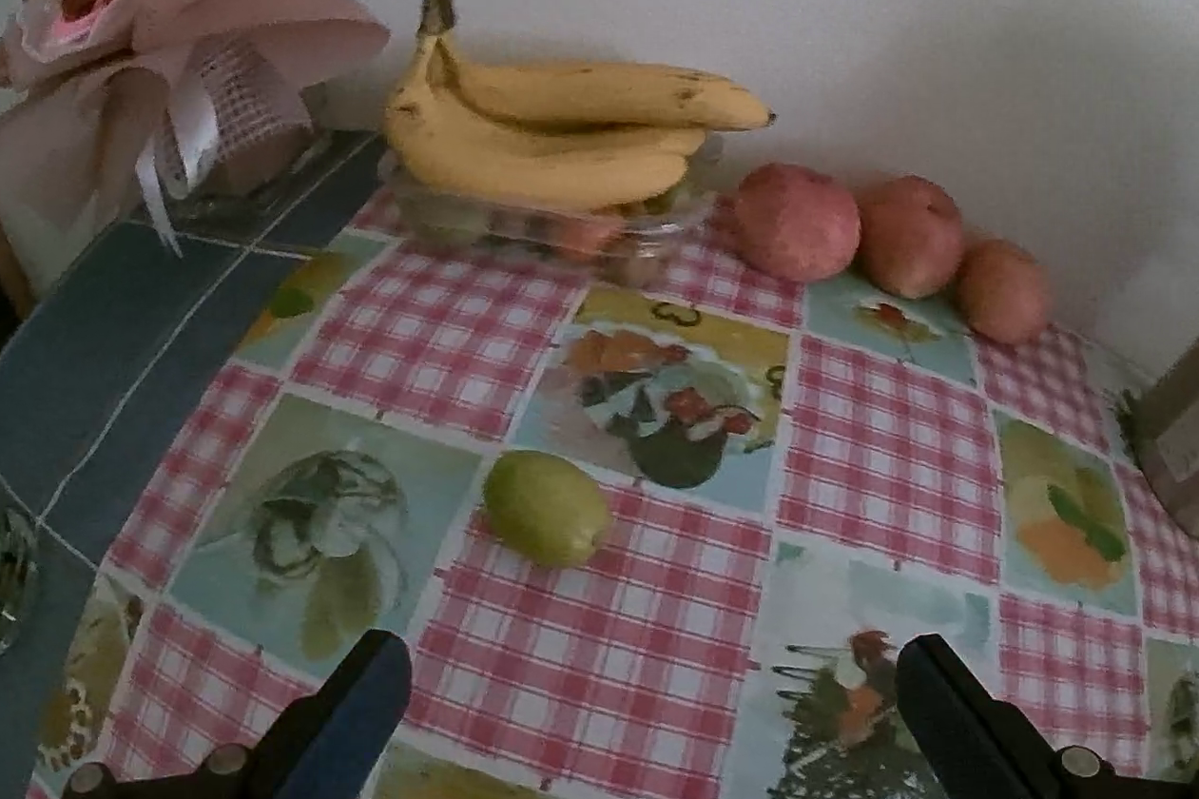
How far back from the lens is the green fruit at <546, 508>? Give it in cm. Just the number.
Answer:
20.1
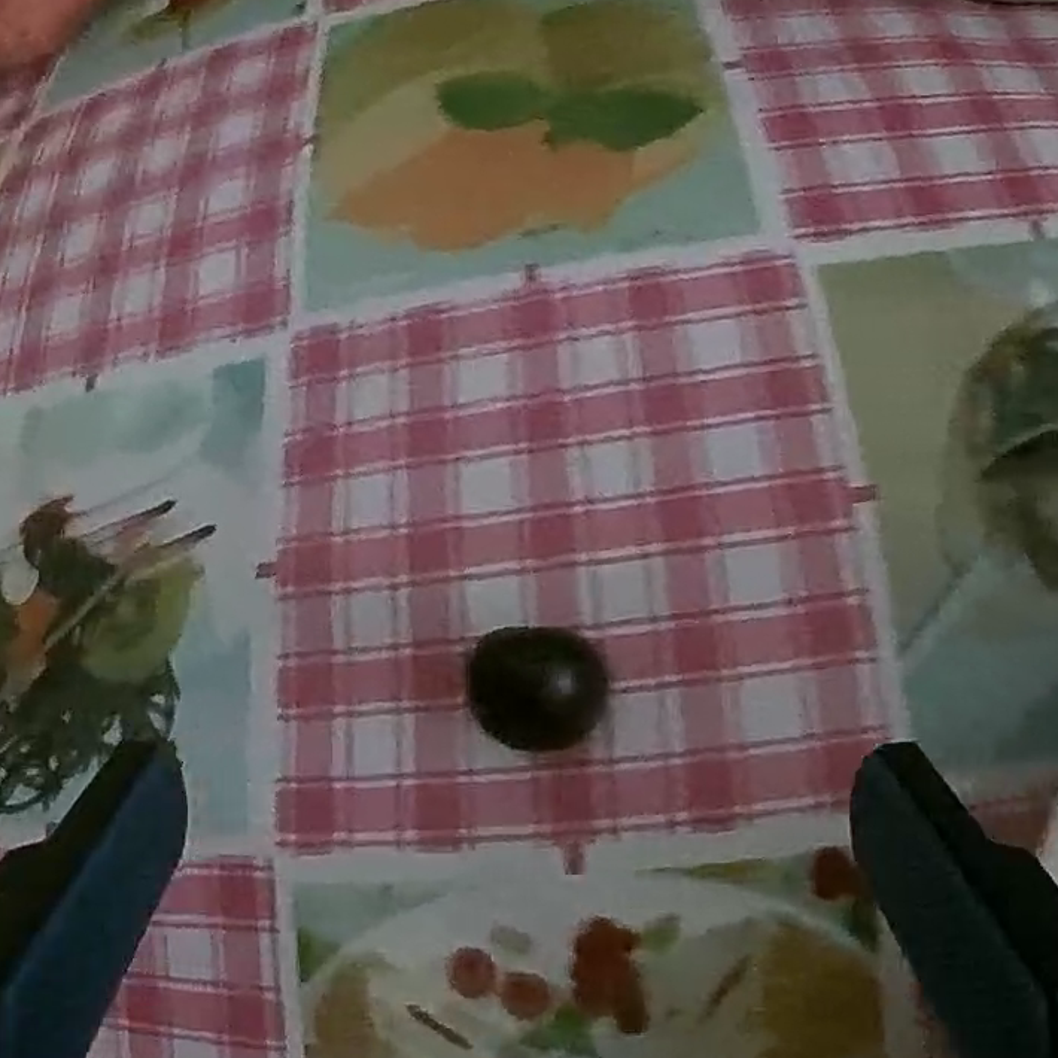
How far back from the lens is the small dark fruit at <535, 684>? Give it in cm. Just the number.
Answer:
15.5
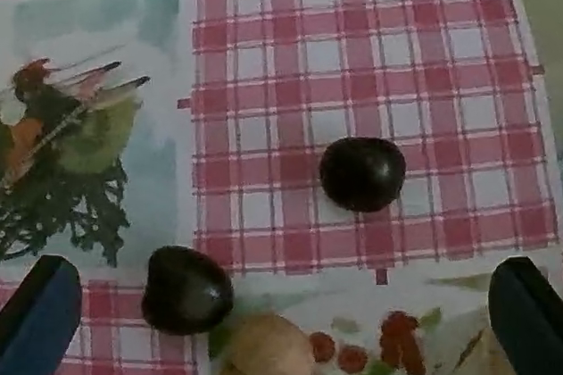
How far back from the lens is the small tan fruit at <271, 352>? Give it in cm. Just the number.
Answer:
14.6
